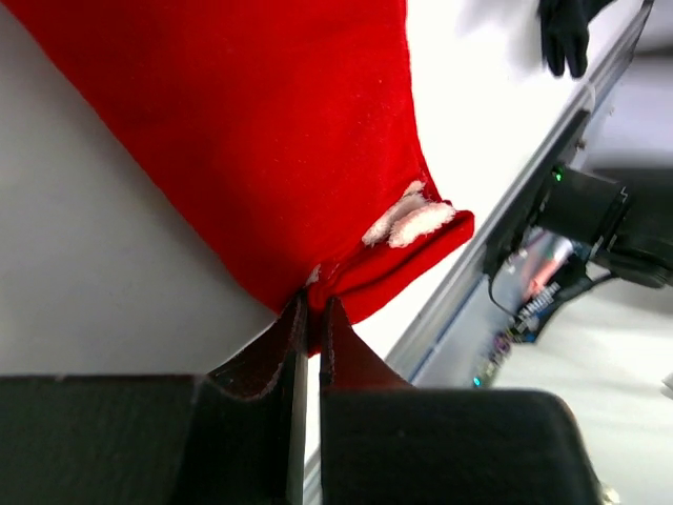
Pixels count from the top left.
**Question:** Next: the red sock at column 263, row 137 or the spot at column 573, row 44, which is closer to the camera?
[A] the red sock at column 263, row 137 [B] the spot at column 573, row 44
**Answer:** A

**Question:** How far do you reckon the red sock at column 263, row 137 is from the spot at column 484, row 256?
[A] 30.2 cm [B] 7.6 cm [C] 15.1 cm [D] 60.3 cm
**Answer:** A

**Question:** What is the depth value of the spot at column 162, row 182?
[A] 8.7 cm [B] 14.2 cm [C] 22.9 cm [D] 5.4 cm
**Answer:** A

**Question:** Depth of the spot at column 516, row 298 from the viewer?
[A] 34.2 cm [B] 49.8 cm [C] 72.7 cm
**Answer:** C

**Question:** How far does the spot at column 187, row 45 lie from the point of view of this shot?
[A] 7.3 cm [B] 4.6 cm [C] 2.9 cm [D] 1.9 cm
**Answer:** A

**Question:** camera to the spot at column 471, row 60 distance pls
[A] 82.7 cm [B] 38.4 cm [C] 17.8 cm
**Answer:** C

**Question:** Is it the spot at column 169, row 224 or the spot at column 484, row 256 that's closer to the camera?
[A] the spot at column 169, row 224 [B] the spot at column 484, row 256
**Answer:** A

